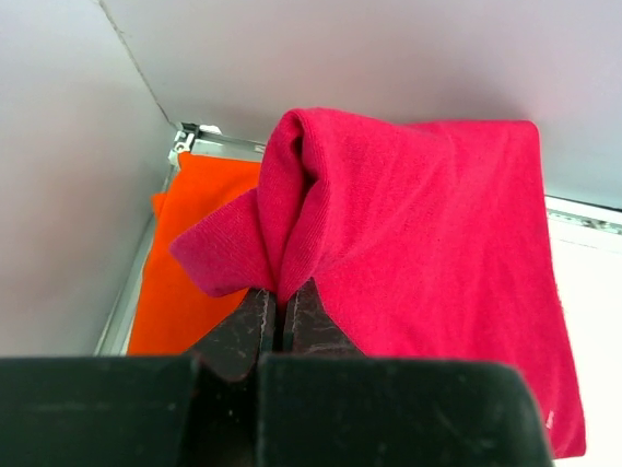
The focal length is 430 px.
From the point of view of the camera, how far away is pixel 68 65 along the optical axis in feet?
0.728

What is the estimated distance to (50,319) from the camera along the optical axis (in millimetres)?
257

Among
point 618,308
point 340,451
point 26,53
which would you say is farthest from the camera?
point 618,308

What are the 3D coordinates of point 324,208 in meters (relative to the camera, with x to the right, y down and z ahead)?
(0.004, -0.007, 0.117)

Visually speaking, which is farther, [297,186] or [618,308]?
[618,308]

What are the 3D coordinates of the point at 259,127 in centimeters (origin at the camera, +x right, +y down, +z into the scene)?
(-3.9, -8.0, 32.6)

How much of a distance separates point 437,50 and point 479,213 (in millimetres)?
88

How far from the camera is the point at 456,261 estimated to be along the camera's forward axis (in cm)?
22.5

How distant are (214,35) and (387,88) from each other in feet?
0.341

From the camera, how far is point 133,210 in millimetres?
324

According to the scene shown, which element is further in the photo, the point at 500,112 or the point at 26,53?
the point at 500,112

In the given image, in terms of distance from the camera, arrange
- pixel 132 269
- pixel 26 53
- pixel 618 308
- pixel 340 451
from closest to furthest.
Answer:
pixel 340 451
pixel 26 53
pixel 618 308
pixel 132 269

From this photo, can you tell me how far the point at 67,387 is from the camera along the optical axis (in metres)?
0.033

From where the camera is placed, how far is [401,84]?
0.250 m

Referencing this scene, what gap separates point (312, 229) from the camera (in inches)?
4.56

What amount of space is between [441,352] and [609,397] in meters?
0.145

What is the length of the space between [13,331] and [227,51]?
7.78 inches

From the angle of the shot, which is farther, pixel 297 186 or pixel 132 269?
pixel 132 269

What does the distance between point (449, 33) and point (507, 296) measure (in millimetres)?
141

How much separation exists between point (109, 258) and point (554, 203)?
0.337 m

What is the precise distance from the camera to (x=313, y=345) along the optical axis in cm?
8.6

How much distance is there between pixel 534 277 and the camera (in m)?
0.242

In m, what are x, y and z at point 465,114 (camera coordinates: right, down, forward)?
(0.095, -0.073, 0.264)
